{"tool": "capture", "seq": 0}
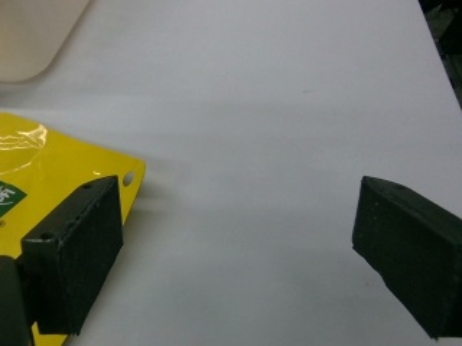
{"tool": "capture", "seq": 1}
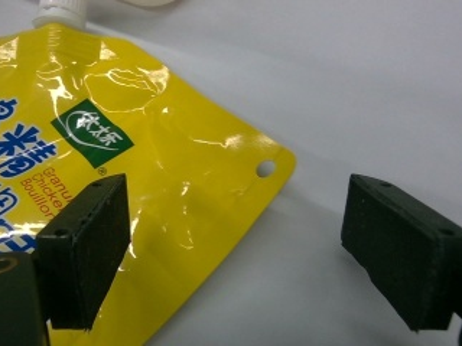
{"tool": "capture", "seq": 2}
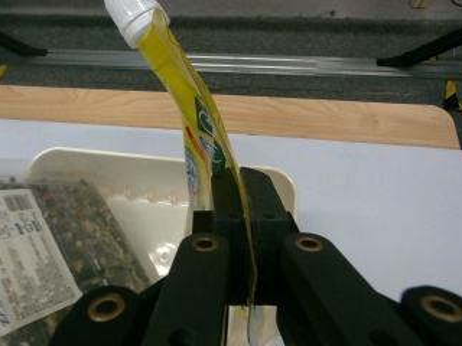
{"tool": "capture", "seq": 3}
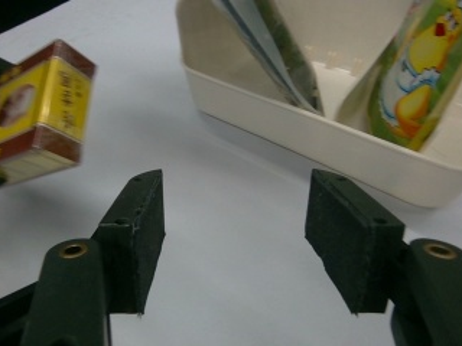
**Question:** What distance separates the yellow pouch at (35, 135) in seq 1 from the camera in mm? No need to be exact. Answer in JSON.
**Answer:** {"value_mm": 120}

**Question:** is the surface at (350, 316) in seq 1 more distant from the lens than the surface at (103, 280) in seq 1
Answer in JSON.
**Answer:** {"value": true}

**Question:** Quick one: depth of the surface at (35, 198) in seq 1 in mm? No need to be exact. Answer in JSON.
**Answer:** {"value_mm": 106}

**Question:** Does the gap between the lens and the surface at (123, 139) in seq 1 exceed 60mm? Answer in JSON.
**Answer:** {"value": true}

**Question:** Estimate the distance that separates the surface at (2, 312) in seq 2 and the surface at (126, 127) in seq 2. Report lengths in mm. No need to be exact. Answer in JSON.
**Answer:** {"value_mm": 256}

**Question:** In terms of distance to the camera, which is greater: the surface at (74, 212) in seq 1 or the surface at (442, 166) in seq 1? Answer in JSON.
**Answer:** {"value": "surface at (442, 166) in seq 1"}

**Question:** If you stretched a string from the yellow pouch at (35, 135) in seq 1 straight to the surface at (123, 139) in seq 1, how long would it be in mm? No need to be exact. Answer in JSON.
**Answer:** {"value_mm": 35}

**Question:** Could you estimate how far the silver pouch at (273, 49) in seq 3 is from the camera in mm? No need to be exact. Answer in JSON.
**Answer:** {"value_mm": 162}

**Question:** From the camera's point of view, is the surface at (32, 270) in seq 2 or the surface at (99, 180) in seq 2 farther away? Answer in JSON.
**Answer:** {"value": "surface at (99, 180) in seq 2"}

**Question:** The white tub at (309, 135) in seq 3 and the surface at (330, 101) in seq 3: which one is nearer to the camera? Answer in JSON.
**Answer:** {"value": "white tub at (309, 135) in seq 3"}

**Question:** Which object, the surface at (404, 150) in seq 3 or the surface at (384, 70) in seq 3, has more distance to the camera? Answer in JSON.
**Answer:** {"value": "surface at (384, 70) in seq 3"}

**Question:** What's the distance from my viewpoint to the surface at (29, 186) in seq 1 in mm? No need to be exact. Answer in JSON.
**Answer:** {"value_mm": 109}

